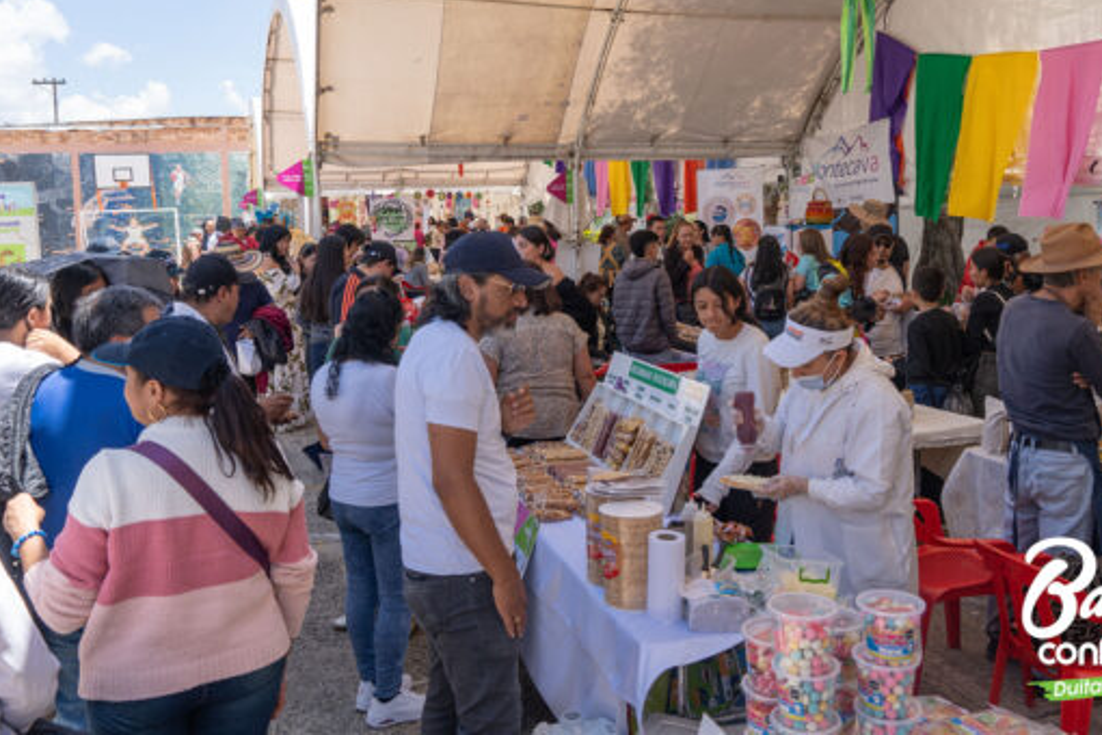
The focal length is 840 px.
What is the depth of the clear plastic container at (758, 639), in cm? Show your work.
Endpoints: (760, 613), (760, 672)
Actual span ≈ 14.2 cm
Apparent span = 672 − 613 = 59 px
Distance from the camera = focal length × actual span / apparent span = 840 × 14.2 / 59 = 202.2 cm
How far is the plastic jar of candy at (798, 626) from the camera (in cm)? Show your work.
Endpoints: (767, 610), (838, 610)
Actual span ≈ 16.0 cm
Apparent span = 838 − 767 = 71 px
Distance from the camera = focal length × actual span / apparent span = 840 × 16.0 / 71 = 189.3 cm
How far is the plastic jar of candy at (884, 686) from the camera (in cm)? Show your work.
Endpoints: (863, 645), (864, 714)
Actual span ≈ 15.3 cm
Apparent span = √((864 − 863)² + (714 − 645)²) = 69 px
Distance from the camera = focal length × actual span / apparent span = 840 × 15.3 / 69 = 186.3 cm
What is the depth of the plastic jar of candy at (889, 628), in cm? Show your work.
Endpoints: (889, 589), (889, 665)
Actual span ≈ 17.0 cm
Apparent span = 665 − 589 = 76 px
Distance from the camera = focal length × actual span / apparent span = 840 × 17.0 / 76 = 187.9 cm
